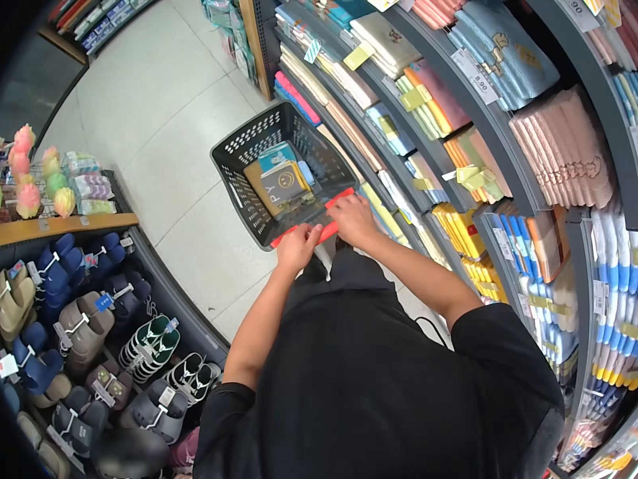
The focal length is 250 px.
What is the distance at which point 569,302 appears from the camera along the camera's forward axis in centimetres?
34.8

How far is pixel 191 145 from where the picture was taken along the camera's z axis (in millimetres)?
1408

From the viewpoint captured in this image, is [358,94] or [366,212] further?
[358,94]

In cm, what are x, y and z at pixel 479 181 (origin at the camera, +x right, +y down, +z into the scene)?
(34.8, -13.2, 44.6)

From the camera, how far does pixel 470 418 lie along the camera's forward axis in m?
0.139

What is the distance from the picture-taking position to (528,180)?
302 mm

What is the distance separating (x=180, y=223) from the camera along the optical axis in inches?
57.41

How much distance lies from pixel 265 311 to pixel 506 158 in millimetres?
512

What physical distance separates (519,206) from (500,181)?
0.104 meters

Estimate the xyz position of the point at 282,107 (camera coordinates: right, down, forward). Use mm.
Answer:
(-163, -546, 911)

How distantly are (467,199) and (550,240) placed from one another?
24.3 cm

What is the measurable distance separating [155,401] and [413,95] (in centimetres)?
138.3

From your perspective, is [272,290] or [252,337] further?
[272,290]

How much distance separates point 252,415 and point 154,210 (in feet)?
5.512

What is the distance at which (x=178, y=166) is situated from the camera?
4.638 ft

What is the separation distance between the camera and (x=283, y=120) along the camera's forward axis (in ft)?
3.365

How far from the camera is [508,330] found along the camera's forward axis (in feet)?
0.797

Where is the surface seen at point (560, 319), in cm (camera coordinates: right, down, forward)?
(67.2, 22.5, 40.7)

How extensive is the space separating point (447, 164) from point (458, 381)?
48.9cm

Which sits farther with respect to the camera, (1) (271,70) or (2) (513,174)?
(1) (271,70)

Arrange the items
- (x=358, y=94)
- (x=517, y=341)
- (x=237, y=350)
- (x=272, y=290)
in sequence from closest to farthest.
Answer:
(x=517, y=341)
(x=237, y=350)
(x=272, y=290)
(x=358, y=94)

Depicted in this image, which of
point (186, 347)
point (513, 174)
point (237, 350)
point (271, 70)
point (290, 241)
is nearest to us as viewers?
point (513, 174)

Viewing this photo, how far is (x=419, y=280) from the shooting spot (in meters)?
0.416
